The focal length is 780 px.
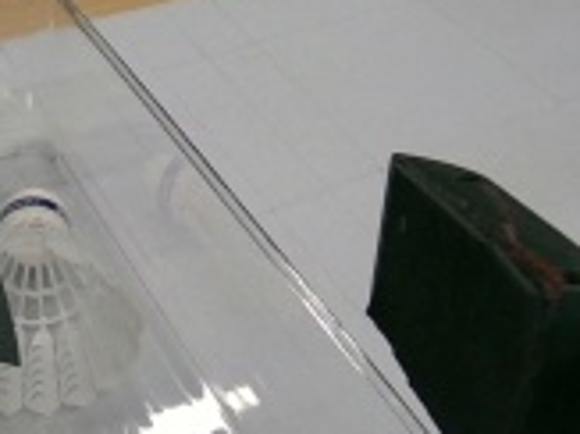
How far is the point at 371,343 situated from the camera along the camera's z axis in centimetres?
28.9

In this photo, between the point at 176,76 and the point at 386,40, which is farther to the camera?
the point at 386,40

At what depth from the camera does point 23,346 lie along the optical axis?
24.6 centimetres

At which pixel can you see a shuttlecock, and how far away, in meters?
[37,304], 0.255 meters

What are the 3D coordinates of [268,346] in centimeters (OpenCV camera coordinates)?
(-0.8, 4.6, 27.6)

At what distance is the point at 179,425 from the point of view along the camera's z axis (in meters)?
0.246

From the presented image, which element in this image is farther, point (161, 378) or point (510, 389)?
point (161, 378)

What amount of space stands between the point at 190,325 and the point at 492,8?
0.971 ft

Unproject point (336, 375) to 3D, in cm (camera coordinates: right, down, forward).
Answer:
(1.1, 3.9, 19.5)

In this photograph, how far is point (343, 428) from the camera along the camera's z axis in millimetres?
199

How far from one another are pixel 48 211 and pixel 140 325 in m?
0.052

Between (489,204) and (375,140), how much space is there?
10.64 inches

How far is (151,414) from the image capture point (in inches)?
9.68

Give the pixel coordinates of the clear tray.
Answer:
(393,421)

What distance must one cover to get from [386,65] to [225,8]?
89 mm

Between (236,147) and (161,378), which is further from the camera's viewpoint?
(236,147)

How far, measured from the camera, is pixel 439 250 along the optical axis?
102 millimetres

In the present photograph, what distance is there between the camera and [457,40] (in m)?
0.445

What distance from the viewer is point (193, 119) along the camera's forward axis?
0.354 m
